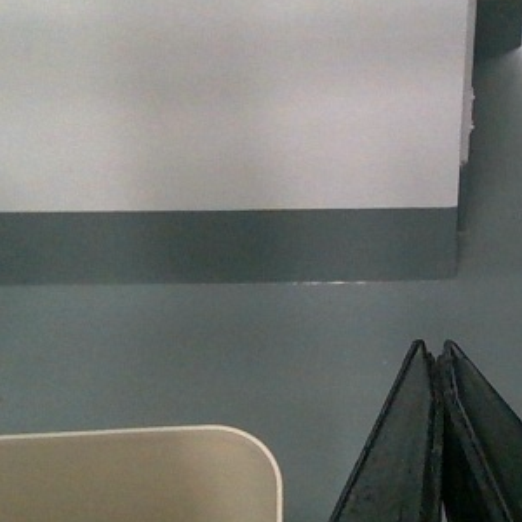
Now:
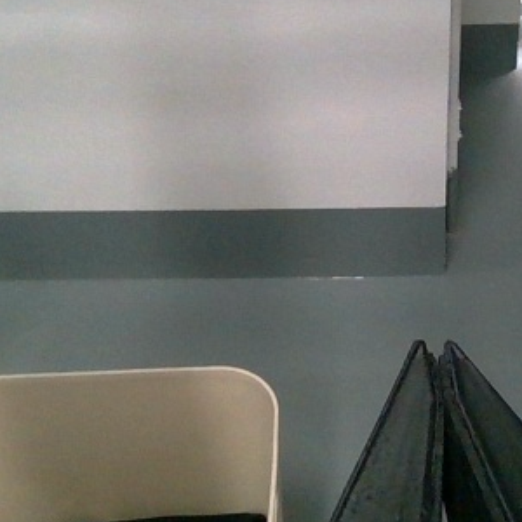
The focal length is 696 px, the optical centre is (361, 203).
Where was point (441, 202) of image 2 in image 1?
[452, 202]
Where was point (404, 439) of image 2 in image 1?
on the gripper
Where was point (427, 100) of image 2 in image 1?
[441, 91]
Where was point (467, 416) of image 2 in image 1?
on the gripper
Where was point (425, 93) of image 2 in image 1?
[439, 83]
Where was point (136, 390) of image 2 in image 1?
[114, 453]
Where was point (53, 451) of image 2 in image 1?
[18, 518]
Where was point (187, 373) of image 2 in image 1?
[173, 434]
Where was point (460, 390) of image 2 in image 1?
on the gripper
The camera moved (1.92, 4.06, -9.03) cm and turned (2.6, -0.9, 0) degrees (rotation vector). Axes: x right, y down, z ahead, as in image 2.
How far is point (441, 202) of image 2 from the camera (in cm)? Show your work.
Match in image 1: (452, 202)
Lens distortion: small
Without the rotation = (452, 202) rotated by (-2.6, 0.9, 0) degrees = (463, 234)
Disparity in y = 234 - 202 = 32 px
Pixels from centre = 234 - 203 = 31 px
Depth = (focal length * move down - pixels from centre * move ahead) / disparity = (696 * 4.06 - 31 * (-9.03)) / 32 = (2825.76 - (-279.93)) / 32 = 3105.69 / 32 = 97.1 cm
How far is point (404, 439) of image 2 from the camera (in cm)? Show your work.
Match in image 1: it moves with the camera, so can't triangulate
Depth ~ 7.8 cm
